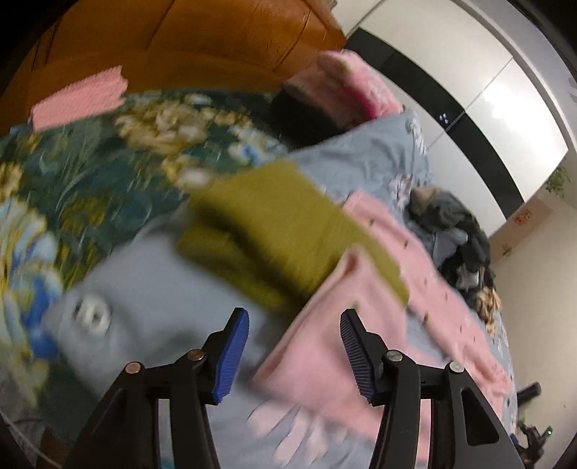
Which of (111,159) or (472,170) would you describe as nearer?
(111,159)

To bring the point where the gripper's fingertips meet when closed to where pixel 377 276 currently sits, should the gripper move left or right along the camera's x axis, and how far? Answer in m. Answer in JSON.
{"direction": "right", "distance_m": 0.092}

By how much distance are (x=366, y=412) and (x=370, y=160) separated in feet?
1.69

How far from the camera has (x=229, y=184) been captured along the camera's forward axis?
18.6cm

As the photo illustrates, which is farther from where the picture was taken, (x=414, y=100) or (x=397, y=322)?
(x=414, y=100)

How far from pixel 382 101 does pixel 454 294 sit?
1.889 feet

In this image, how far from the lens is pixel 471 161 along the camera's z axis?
1.26 m

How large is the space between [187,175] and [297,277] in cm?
24.0

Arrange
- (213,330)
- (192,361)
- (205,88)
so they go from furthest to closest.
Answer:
(205,88), (213,330), (192,361)

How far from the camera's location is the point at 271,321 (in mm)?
194

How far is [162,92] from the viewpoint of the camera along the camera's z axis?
1.311 ft

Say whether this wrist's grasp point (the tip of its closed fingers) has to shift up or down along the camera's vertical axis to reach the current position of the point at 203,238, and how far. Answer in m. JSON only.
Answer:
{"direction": "up", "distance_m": 0.045}

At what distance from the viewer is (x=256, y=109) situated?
24.72 inches

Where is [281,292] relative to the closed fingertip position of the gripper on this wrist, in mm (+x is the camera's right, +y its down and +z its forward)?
(-10, 4, 72)

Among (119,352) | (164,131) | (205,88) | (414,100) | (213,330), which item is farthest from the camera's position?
(414,100)

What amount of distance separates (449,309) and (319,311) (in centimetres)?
46.1

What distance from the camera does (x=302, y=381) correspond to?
6.21 inches

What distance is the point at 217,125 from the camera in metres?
0.43

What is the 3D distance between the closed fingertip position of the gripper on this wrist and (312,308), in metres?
0.06

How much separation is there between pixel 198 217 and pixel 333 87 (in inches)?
23.75

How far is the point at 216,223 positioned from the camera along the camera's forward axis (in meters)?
0.17

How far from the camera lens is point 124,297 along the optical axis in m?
0.13

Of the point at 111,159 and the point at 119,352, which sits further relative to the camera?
the point at 111,159

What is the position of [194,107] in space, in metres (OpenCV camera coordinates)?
(-0.240, -0.354, 0.425)

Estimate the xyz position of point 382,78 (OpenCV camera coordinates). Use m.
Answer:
(0.708, -1.352, 1.238)

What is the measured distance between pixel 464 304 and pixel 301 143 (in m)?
0.73

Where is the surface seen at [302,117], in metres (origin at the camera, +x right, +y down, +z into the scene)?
(0.032, -0.430, 0.619)
